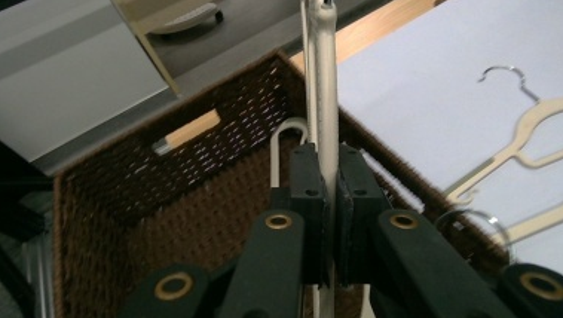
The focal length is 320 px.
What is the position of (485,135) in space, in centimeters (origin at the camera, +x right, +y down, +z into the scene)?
(23.9, -2.7, 36.9)

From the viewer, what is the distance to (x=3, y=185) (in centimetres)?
108.6

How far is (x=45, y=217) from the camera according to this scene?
125.6 centimetres

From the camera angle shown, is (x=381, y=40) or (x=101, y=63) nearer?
(x=381, y=40)

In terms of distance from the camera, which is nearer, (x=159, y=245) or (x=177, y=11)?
(x=159, y=245)

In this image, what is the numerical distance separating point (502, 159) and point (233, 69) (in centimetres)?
139.0

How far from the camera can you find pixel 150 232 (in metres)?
0.39

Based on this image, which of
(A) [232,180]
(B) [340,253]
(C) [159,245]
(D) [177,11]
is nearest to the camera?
(B) [340,253]

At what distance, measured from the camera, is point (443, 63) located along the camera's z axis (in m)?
0.45

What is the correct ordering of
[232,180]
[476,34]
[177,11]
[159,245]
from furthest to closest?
1. [177,11]
2. [476,34]
3. [232,180]
4. [159,245]

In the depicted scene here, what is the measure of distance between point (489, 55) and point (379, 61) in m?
0.15

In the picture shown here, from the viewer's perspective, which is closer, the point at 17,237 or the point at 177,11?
the point at 17,237

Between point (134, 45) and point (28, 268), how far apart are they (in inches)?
35.35

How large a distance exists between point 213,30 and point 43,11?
2.894ft

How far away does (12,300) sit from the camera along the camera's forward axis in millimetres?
1101

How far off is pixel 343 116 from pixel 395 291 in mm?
224

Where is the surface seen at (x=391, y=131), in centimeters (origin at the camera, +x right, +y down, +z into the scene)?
(13.9, -3.5, 40.3)

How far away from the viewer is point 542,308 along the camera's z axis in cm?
4.8

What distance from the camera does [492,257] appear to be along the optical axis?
19.2 cm

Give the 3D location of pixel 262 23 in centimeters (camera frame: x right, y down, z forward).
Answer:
(-10.6, -74.9, 175.9)

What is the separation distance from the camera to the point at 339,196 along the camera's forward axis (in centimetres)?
8.4

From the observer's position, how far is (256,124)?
40.5 centimetres

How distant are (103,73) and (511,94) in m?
1.38
